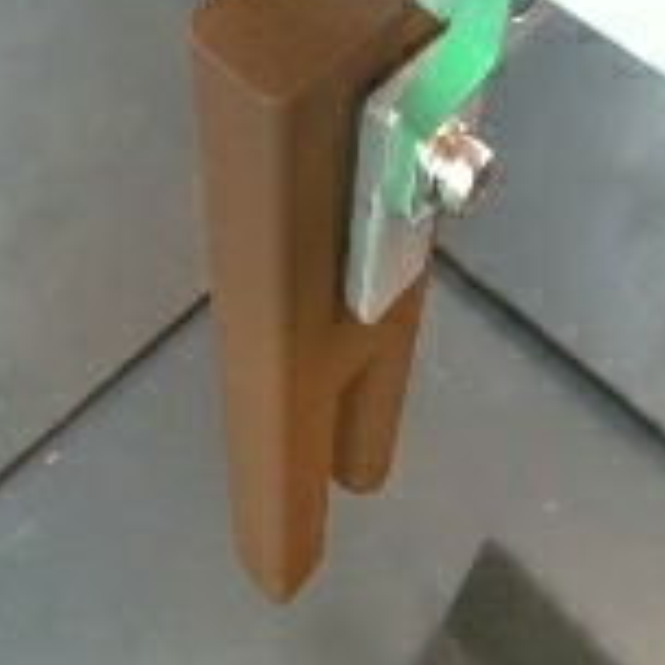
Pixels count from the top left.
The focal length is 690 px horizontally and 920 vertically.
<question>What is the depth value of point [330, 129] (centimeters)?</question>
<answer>11.8</answer>
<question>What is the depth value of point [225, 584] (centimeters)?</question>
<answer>34.0</answer>
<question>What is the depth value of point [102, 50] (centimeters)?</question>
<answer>39.0</answer>
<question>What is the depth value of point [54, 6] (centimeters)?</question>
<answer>37.5</answer>
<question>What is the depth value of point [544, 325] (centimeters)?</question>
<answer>41.4</answer>
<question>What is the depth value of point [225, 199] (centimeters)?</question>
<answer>13.1</answer>
